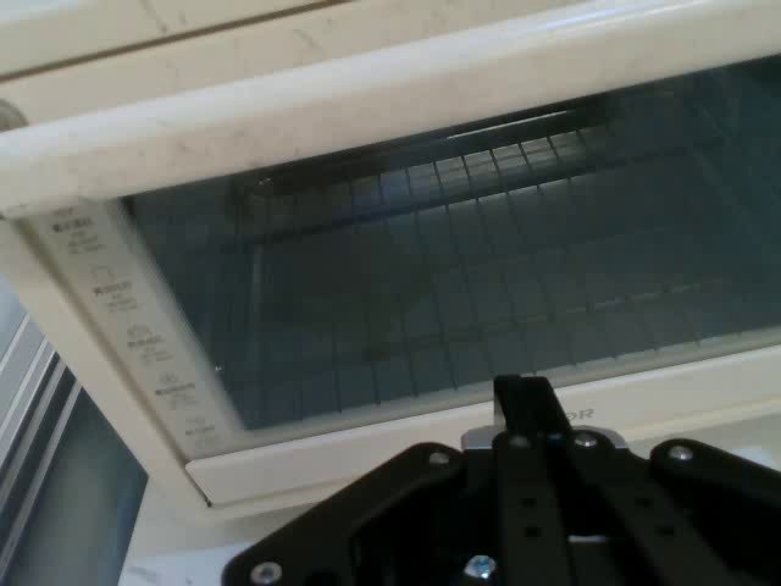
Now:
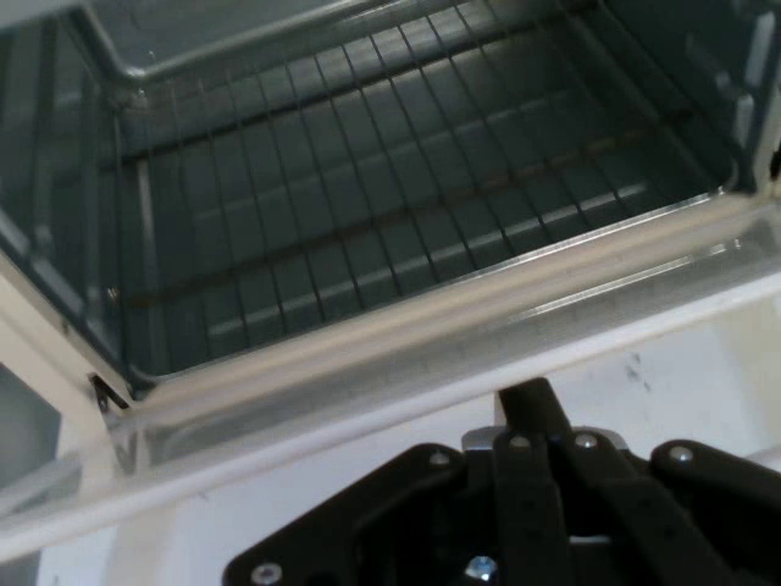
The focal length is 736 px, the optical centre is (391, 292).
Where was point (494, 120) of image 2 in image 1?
[577, 249]
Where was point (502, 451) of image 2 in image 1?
on the gripper
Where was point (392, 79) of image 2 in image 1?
[478, 200]
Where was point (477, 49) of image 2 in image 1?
[566, 179]
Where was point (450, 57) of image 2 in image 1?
[538, 185]
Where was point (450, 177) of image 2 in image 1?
[528, 300]
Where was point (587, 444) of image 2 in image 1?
on the gripper
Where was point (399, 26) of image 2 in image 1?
[491, 150]
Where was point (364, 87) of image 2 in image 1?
[450, 204]
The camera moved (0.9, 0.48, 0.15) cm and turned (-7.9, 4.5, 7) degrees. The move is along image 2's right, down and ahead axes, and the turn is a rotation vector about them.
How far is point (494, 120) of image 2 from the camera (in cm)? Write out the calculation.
In image 1: (577, 249)
Lens distortion: small
Corrected for the turn = (577, 249) rotated by (7.9, -4.5, -7) degrees = (507, 128)
Disparity in x = 507 − 494 = 13 px
Pixels from centre = 507 − 391 = 116 px
Depth = (focal length × move right − pixels from centre × move ahead) ÷ disparity = (736 × 0.9 − 116 × 0.15) ÷ 13 = (662.4 − 17.4) ÷ 13 = 645 ÷ 13 = 49.6 cm
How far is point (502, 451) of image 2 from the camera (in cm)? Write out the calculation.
In image 1: it moves with the camera, so can't triangulate
Estimated depth ≈ 13.4 cm
